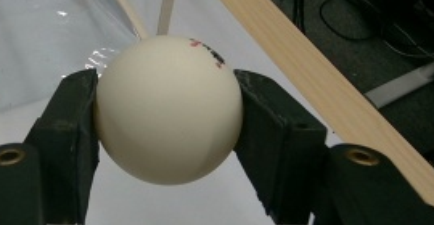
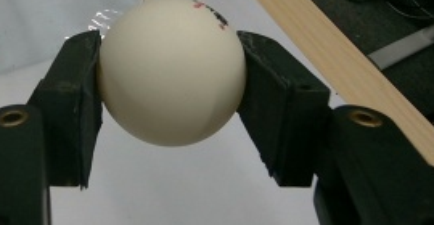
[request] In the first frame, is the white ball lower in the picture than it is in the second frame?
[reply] yes
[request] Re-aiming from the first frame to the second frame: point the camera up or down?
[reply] down
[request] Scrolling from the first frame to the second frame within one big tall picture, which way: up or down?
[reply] down
